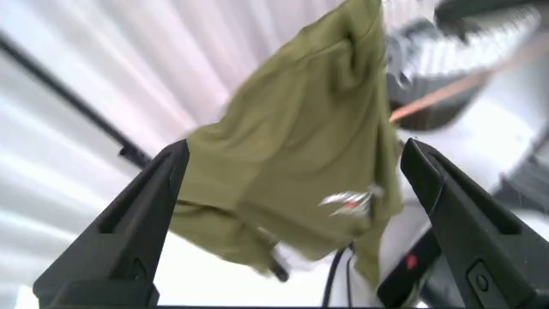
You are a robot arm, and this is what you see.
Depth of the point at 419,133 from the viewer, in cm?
120.4 centimeters
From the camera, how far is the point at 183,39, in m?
1.202 meters
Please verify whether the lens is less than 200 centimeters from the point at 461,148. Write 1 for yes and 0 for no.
1
